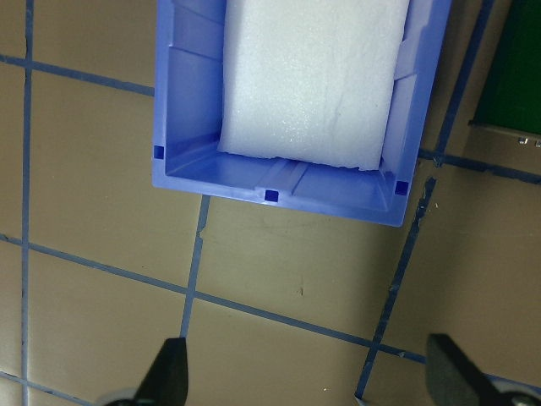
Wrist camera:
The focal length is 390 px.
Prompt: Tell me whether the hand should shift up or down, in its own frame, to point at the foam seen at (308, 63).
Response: up

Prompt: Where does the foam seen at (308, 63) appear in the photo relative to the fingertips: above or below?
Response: above

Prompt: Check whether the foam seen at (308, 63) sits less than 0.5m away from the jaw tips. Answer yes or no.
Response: yes

